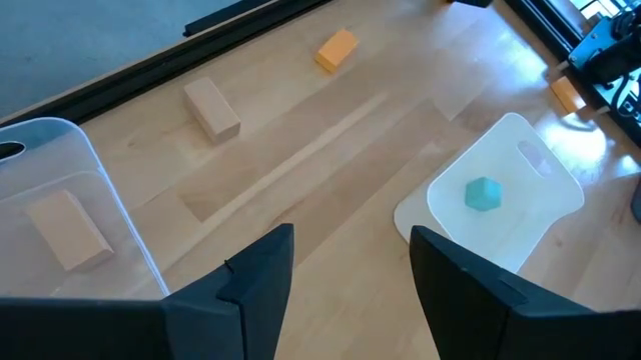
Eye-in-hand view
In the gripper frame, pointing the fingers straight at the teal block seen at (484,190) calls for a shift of 190 millimeters right and 91 millimeters down.
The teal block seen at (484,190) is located 350 millimeters from the end effector's fingertips.
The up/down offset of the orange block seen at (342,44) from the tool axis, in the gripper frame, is 83 millimeters up.
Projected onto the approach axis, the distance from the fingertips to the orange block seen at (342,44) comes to 384 millimeters.
